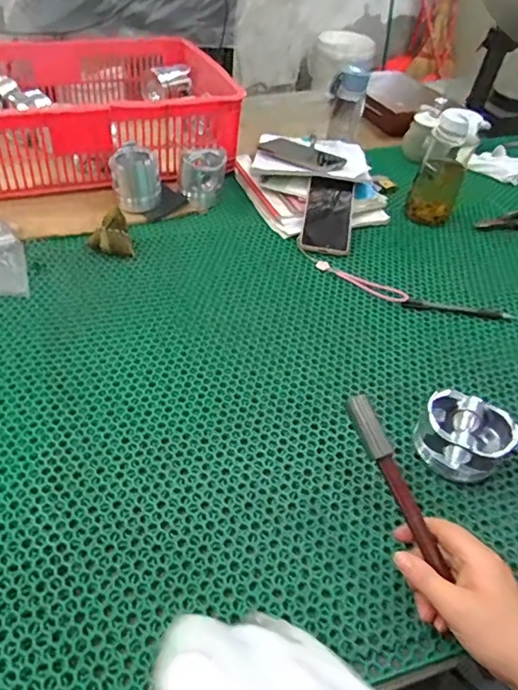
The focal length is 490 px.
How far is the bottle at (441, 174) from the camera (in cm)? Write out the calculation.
Endpoints: (461, 113), (421, 224)
Actual span ≈ 20.3 cm
Span in the image = √((461 - 421)² + (224 - 113)²) = 118 px
Depth = focal length · actual span / span in the image = 490 · 20.3 / 118 = 84.3 cm
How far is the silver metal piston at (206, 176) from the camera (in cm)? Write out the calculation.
Endpoints: (204, 148), (204, 212)
Actual span ≈ 11.6 cm
Span in the image = 212 - 148 = 64 px
Depth = focal length · actual span / span in the image = 490 · 11.6 / 64 = 88.8 cm
